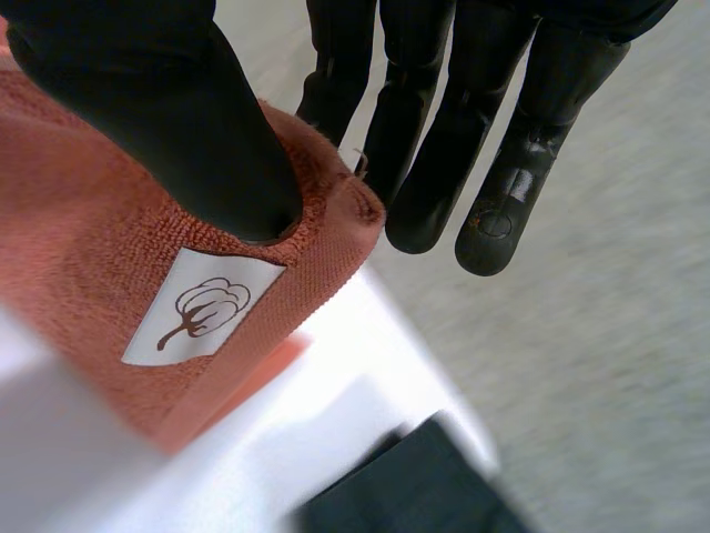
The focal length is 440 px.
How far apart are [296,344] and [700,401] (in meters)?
0.506

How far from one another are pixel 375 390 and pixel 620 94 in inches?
17.53

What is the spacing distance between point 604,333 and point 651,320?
56 millimetres

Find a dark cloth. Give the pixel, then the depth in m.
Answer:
(411,489), 0.363 m

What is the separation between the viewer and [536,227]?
0.555 m

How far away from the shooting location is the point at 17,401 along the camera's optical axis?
23.4 cm

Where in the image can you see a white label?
(201, 305)

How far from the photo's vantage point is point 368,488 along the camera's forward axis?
0.331 m

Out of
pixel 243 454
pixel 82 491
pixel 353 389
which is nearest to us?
pixel 82 491

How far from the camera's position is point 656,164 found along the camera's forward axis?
1.638 ft

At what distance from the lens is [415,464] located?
1.271ft

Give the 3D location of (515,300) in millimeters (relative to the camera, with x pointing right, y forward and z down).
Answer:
(219, 583, 50)

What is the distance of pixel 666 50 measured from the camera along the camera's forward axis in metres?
0.473

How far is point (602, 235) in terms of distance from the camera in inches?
20.98

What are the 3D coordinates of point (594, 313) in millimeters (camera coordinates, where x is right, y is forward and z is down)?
(311, 556, 65)

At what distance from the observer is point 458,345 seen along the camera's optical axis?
0.622 m

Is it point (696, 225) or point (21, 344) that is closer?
point (21, 344)

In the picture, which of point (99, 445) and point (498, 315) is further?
point (498, 315)

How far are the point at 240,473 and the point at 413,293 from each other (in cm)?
37.1
